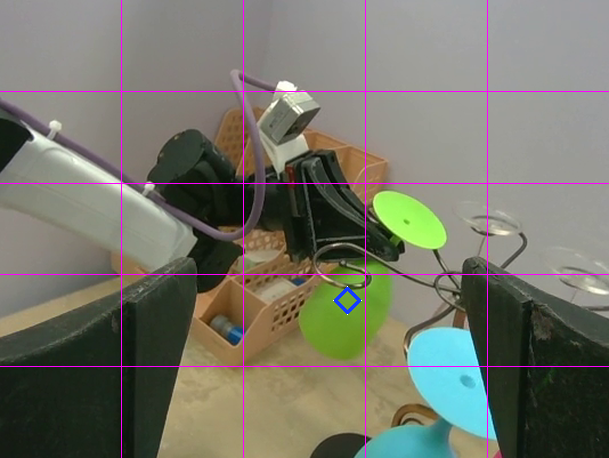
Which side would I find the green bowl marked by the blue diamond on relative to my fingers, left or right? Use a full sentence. To grasp the green bowl marked by the blue diamond, the jaws have to slide right.
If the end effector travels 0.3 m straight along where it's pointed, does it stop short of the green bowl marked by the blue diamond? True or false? false
